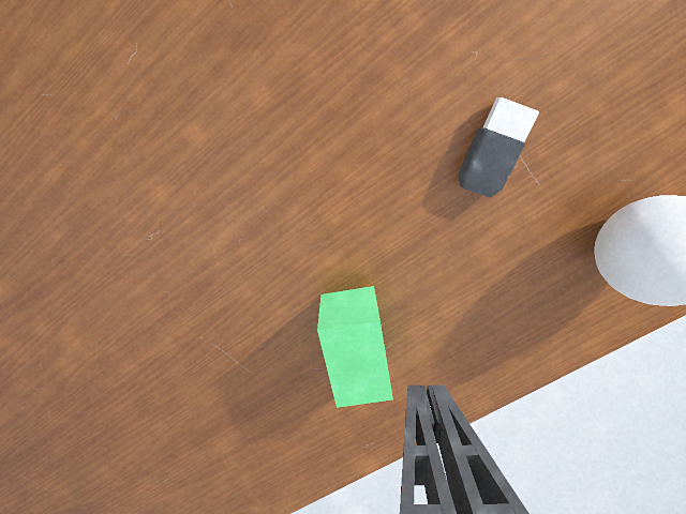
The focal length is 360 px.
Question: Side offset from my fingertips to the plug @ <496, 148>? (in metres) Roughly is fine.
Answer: right 0.05 metres

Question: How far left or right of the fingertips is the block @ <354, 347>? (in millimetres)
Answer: left 22 millimetres

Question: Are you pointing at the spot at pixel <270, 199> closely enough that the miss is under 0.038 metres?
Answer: nope

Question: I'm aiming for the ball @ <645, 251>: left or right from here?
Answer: right

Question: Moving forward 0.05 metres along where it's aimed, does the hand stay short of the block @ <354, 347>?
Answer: yep

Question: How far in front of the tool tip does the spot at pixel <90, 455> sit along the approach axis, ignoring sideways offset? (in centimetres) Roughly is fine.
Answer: roughly 10 centimetres

